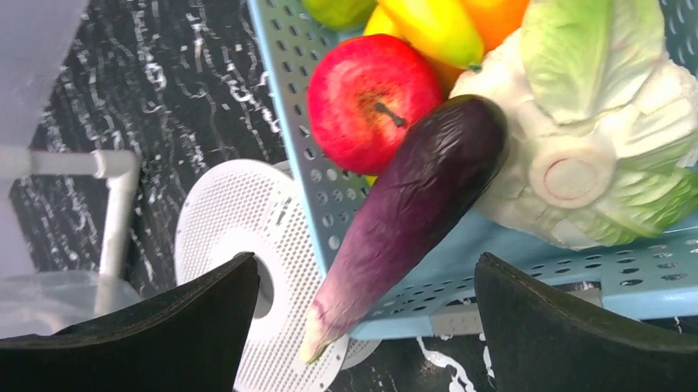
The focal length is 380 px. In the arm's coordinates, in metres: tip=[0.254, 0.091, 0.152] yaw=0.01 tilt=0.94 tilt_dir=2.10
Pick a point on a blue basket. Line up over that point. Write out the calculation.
Blue basket: at (667, 278)
Going straight down, the gripper lands at: (399, 249)
Error right in the picture ≈ 0.101 m
Error up in the picture ≈ -0.010 m
Picture right, in the arm's axes = (cos(yaw), sin(yaw)) = (cos(0.01), sin(0.01)) = (1.000, 0.010)
Picture up, in the arm's axes = (-sin(yaw), cos(yaw)) = (-0.010, 1.000)
Move = error right · picture right + error up · picture up = 0.101 · (1.000, 0.010) + (-0.010) · (-0.010, 1.000) = (0.101, -0.009) m
Goal = tip + move = (0.254, 0.091) + (0.101, -0.009) = (0.355, 0.082) m
Distance to move = √(0.101² + (-0.009)²) = 0.101 m
Lined up before moving (within 0.02 m)? 0.101 ≥ 0.02, so no
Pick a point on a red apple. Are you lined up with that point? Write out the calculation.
Red apple: at (373, 84)
Going straight down, the gripper lands at: (399, 249)
Error right in the picture ≈ -0.022 m
Error up in the picture ≈ 0.078 m
Picture right, in the arm's axes = (cos(yaw), sin(yaw)) = (cos(0.01), sin(0.01)) = (1.000, 0.010)
Picture up, in the arm's axes = (-sin(yaw), cos(yaw)) = (-0.010, 1.000)
Move = error right · picture right + error up · picture up = -0.022 · (1.000, 0.010) + 0.078 · (-0.010, 1.000) = (-0.023, 0.078) m
Goal = tip + move = (0.254, 0.091) + (-0.023, 0.078) = (0.231, 0.169) m
Distance to move = √((-0.023)² + 0.078²) = 0.081 m
Lined up (within 0.02 m)? 0.081 ≥ 0.02, so no
